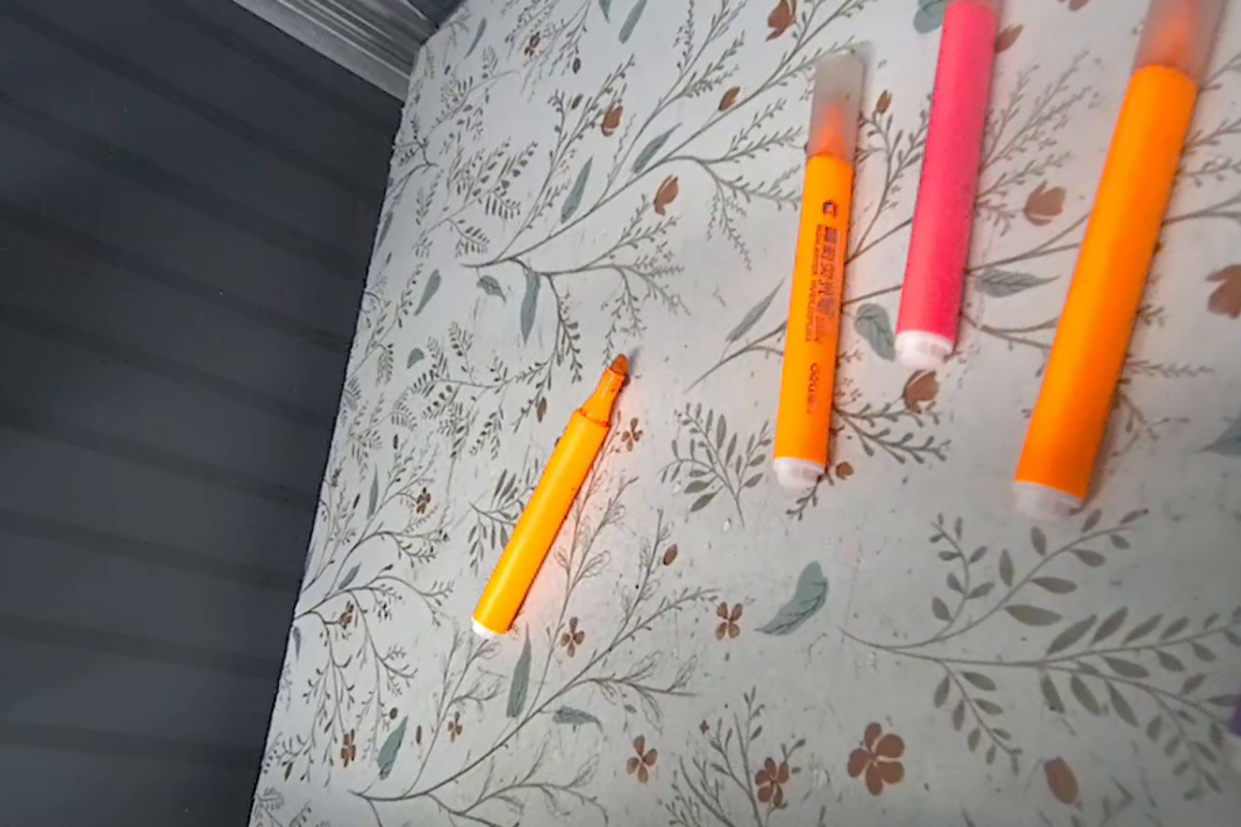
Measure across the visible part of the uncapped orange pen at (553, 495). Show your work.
Actual size ≈ 11.9 cm
Edges: (485, 632), (623, 357)
Size in pixels = sqrt((623 - 485)^2 + (632 - 357)^2) = 308 px
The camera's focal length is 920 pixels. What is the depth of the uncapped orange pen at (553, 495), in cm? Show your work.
Distance from the camera = focal length * actual size / size in pixels = 920 * 11.9 / 308 = 35.5 cm
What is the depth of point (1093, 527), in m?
0.206
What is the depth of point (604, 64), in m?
0.444
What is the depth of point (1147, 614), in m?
0.192
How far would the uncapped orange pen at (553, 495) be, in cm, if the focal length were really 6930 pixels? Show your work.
Distance from the camera = focal length * actual size / size in pixels = 6930 * 11.9 / 308 = 267.8 cm
